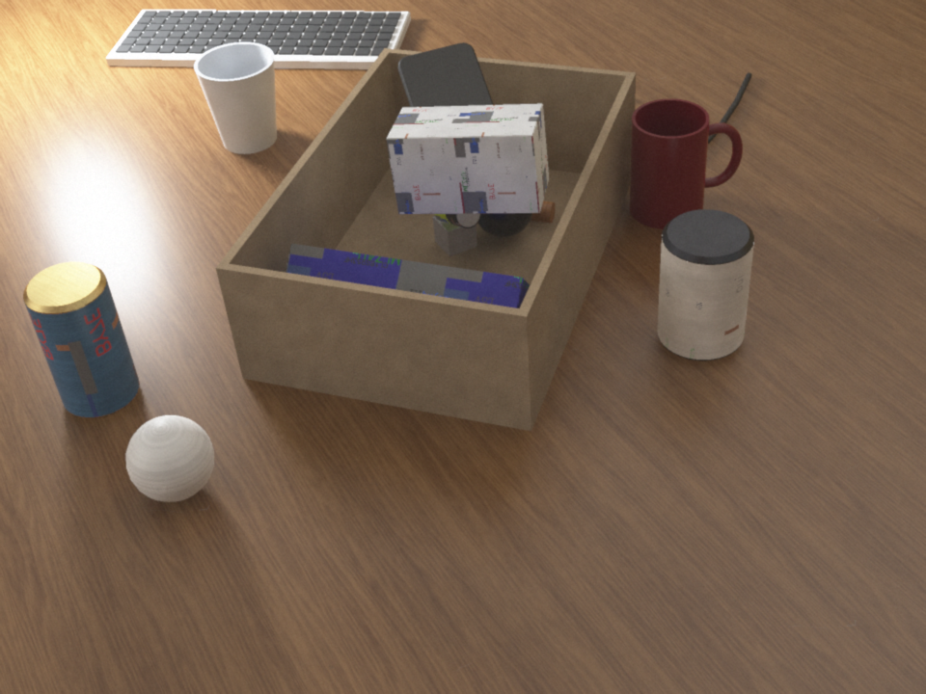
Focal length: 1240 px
Please report the distance between the lens and the mug at pixel (x=673, y=160). Use inches. Number only.

45.3

From the camera's point of view, how much farther is the cup at pixel (x=240, y=97) than the can at pixel (x=704, y=283) in inches? Number only.

12.1

Need depth of the spot at pixel (x=293, y=55) from the camera. Use inches. Number only.

58.9

Give an estimate of the distance between the spot at pixel (x=293, y=55) and the can at pixel (x=704, y=283). Use inches. Number only.

27.8

Is the spot at pixel (x=218, y=40) or is the spot at pixel (x=380, y=253) the farther one from the camera?

spot at pixel (x=218, y=40)

Report the depth value at the box at pixel (x=469, y=159). Use inches. Number only.

41.6

Report the point-to-point distance between the mug at pixel (x=673, y=160) and the cup at pixel (x=240, y=97). Use inches. Number only.

18.3

